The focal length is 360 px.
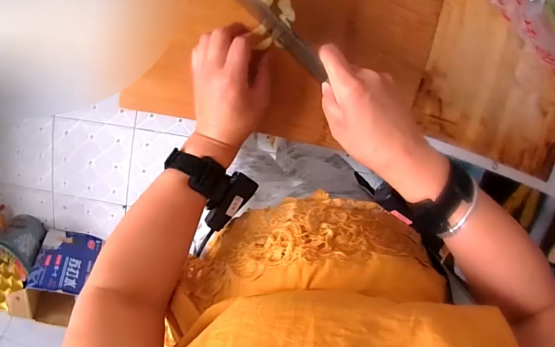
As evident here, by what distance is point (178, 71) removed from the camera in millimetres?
391

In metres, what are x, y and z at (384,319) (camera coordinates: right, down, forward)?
(0.068, 0.087, 0.203)

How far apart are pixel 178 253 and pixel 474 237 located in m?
0.27

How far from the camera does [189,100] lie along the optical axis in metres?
0.39

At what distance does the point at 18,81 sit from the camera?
97.2cm

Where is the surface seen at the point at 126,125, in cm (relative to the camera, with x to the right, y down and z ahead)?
(-49.4, -16.5, 111.8)

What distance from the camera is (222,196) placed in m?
0.38

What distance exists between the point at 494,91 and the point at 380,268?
1.157 feet

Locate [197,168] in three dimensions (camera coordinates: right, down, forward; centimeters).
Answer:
(-7.8, -0.5, 34.7)

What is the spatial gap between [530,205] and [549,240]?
1.296 feet

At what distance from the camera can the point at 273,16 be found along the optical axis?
14.58 inches

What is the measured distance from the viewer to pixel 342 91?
0.29 m

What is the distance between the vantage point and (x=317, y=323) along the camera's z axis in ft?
0.65

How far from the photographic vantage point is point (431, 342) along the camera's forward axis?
19.1cm

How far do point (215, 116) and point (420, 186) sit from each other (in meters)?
0.20

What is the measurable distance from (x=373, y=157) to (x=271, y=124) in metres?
0.17

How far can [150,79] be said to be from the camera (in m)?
0.39
